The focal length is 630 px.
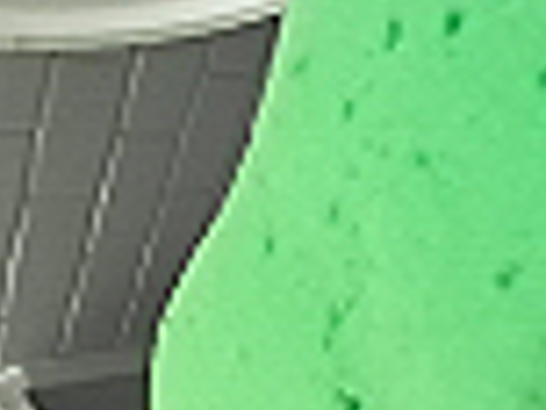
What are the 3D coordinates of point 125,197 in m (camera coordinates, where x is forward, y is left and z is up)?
(0.714, 0.156, 0.007)

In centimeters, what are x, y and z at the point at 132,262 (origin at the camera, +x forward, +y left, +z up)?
(76.5, 16.0, -6.8)

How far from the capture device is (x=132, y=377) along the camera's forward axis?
2.766ft

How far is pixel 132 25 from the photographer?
29.2cm

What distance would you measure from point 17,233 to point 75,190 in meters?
0.07

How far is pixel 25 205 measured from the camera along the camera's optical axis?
25.75 inches

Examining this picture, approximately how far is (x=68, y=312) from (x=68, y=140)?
0.22 meters

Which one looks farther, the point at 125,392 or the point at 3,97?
the point at 125,392

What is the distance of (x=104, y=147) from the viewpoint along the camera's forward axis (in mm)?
667

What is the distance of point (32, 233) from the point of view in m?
0.68

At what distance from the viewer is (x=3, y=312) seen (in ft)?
2.33

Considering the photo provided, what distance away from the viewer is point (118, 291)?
778 millimetres

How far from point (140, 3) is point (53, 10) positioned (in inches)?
1.45

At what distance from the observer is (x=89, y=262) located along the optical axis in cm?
73.4

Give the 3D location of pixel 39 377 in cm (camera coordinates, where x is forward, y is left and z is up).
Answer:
(77.3, 26.7, -20.1)

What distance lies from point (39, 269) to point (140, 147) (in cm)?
16.7

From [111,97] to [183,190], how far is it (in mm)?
148

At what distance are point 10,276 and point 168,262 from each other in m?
0.17

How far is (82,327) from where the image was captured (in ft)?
2.55
